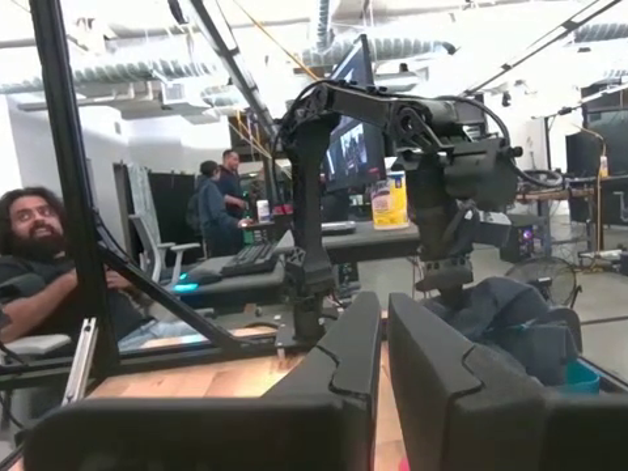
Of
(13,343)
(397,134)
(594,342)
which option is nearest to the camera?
(397,134)

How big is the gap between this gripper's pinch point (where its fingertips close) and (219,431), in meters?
0.08

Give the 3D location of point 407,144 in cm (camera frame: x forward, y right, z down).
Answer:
(50.8, 11.4, -11.0)

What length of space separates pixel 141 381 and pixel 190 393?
116mm

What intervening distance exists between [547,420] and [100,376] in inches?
33.37

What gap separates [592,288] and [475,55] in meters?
2.78

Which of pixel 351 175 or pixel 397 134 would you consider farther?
pixel 351 175

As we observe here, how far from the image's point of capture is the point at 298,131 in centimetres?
68.4

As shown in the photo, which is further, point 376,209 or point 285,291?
point 376,209

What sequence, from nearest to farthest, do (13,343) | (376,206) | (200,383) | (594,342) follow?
(200,383) → (13,343) → (376,206) → (594,342)

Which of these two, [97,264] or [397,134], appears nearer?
[397,134]

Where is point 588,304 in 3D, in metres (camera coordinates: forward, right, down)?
(2.967, 2.015, 0.504)

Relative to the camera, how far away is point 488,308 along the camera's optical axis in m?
0.49

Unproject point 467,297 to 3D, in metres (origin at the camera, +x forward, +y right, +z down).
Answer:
(0.523, 0.194, 0.078)

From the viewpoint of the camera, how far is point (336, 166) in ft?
4.64

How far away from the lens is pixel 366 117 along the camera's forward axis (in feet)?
1.90

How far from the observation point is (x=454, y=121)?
0.51 metres

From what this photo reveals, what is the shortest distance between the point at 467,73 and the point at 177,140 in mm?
3333

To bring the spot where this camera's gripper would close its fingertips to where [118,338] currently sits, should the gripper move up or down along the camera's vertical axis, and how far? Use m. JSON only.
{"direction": "down", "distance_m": 0.174}

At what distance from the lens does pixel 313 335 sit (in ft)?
2.54

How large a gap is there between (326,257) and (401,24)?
157.26 inches

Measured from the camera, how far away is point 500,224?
0.51m

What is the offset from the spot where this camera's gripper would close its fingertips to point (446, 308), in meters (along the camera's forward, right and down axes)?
(0.421, 0.151, 0.073)

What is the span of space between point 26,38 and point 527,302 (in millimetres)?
4662

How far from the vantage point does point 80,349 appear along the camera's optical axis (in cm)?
72.5

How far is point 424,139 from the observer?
486 millimetres

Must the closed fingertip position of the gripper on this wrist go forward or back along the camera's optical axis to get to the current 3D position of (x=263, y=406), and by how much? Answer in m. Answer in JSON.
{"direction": "back", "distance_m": 0.073}
